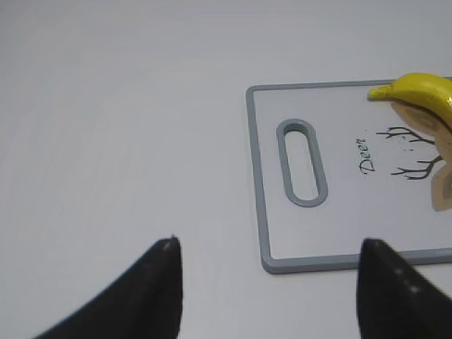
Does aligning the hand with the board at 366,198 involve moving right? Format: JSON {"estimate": true}
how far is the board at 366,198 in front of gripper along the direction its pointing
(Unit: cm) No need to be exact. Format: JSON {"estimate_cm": 27}
